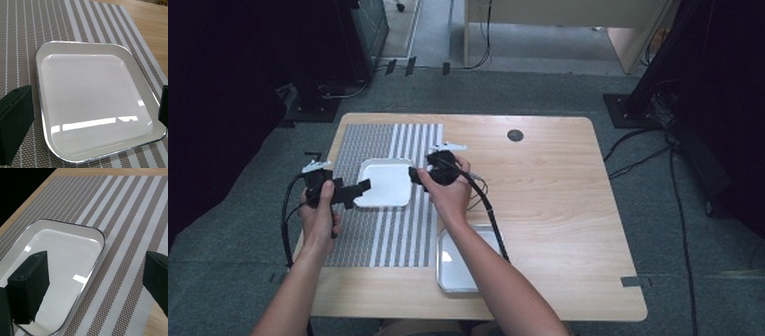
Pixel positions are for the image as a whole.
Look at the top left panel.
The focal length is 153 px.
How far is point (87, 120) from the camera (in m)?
0.18
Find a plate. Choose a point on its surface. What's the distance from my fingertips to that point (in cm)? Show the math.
Where the fingertips would meet: pixel (96, 94), depth ≈ 11.4 cm
Plate: pixel (92, 98), depth ≈ 19.7 cm
Forward = object depth − fingertip depth = 19.7 − 11.4 = 8.3 cm
Right of the fingertips ≈ 0.2 cm
Down from the fingertips ≈ 1.1 cm
Distance = √(forward² + right² + down²) = √(8.3² + 0.2² + 1.1²) = 8.4 cm
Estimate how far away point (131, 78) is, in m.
0.24
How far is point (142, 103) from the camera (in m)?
0.22
